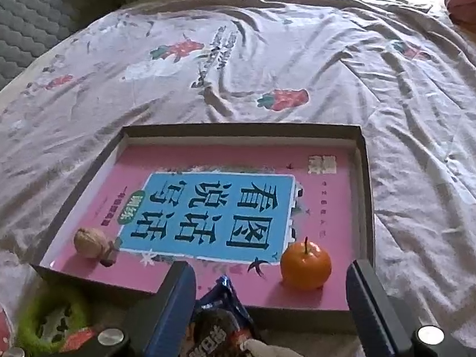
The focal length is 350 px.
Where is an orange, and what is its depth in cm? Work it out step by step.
Pixel: (306, 264)
Endpoints: (283, 253), (326, 283)
Span in the image = √((326 - 283)² + (283 - 253)²) = 52 px
Actual span ≈ 3.9 cm
Depth = focal length · actual span / span in the image = 350 · 3.9 / 52 = 26.2 cm
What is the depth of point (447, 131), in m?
0.399
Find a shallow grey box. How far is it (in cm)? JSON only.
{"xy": [364, 179], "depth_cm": 33.1}
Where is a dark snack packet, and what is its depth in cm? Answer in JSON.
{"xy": [217, 340], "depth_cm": 20.1}
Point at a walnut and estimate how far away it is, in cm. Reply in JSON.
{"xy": [91, 240], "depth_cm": 28.6}
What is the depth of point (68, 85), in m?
0.593
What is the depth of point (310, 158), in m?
0.385
